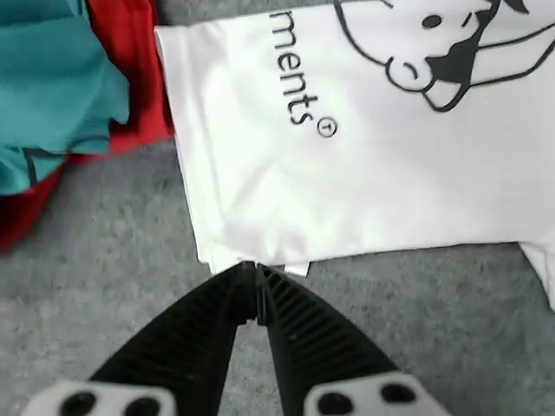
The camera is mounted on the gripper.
I need to know: is the teal shirt near x=51, y=78 over 310 mm from the camera? (yes/no) No
Next, the distance between the teal shirt near x=51, y=78 and the spot at pixel x=338, y=64. (in millimetres) No need to be exact. About 145 mm
From the camera, how far is the spot at pixel x=300, y=329? (in millimetres) No need to be exact. About 98 mm
Which is the far one, the spot at pixel x=192, y=151 or the spot at pixel x=297, y=308? The spot at pixel x=192, y=151
what's the real distance the spot at pixel x=89, y=332 to the spot at pixel x=473, y=239
(in millimetres) No need to be exact. About 241 mm
Are the camera and the spot at pixel x=89, y=332 separated by more than 120 mm? (yes/no) Yes
Depth of the spot at pixel x=535, y=102 from the viewer? (in millimetres) No need to be exact. About 222 mm
